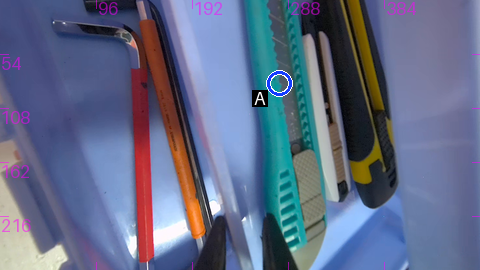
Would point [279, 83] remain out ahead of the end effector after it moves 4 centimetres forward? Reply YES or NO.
NO
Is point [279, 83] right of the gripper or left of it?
right
